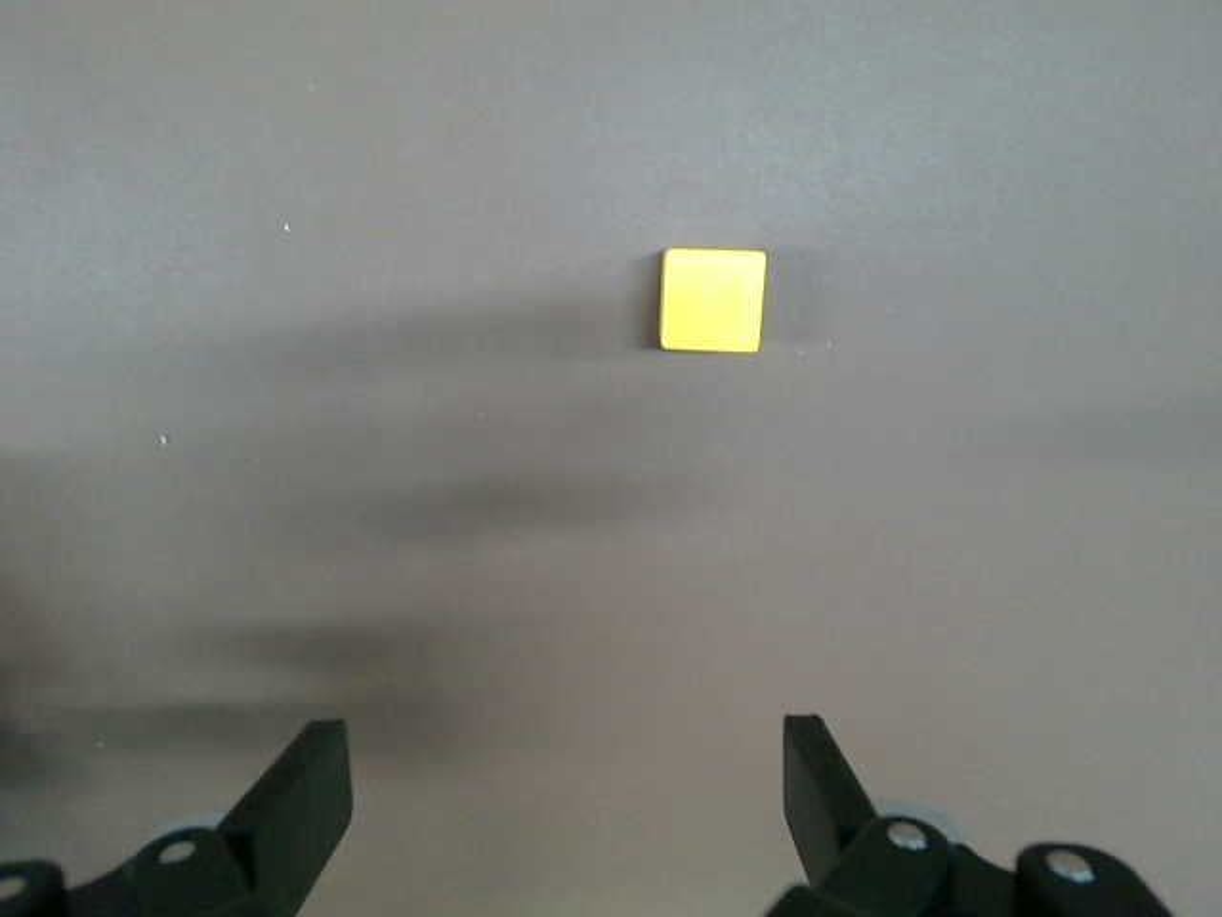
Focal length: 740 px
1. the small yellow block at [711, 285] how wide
About 0.052 m, judging by the image.
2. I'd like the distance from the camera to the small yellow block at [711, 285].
It's about 0.379 m away.
